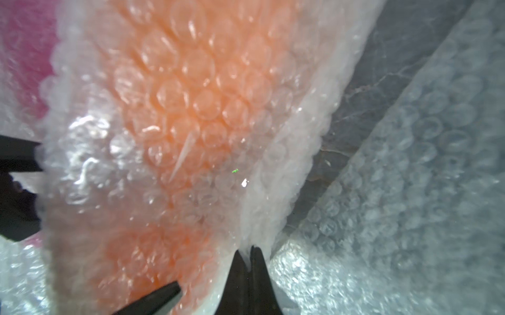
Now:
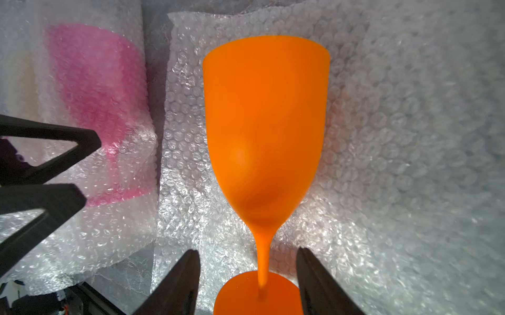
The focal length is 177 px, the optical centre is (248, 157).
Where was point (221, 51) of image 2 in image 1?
out of view
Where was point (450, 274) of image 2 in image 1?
out of view
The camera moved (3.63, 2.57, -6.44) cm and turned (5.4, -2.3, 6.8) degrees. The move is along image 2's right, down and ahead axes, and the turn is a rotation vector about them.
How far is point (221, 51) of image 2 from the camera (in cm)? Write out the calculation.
Match in image 1: out of view, so can't triangulate
Depth by eye ≈ 8.9 cm
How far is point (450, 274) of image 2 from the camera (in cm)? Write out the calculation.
Match in image 1: out of view, so can't triangulate
Depth by eye ≈ 11.4 cm
